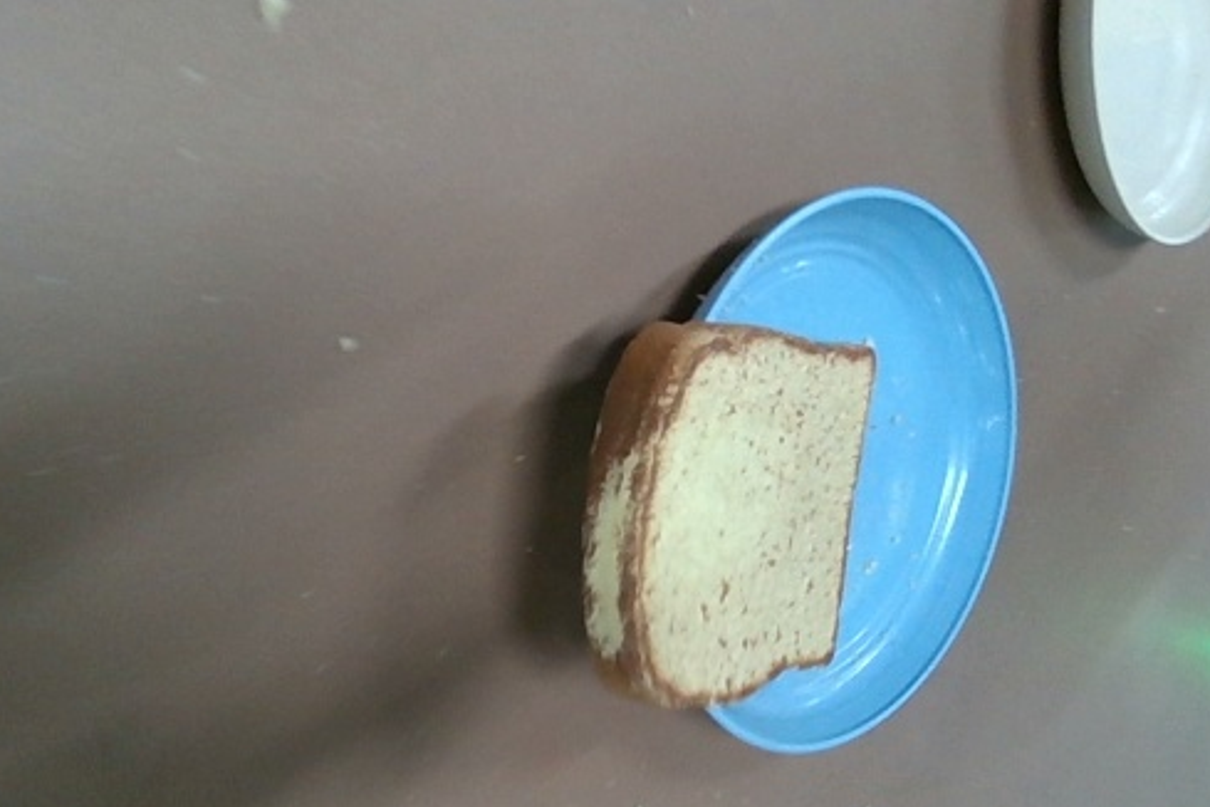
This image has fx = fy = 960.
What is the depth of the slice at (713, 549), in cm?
25.7
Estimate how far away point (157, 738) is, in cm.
22.2
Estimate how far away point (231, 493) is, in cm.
22.3
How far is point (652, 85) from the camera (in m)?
0.283
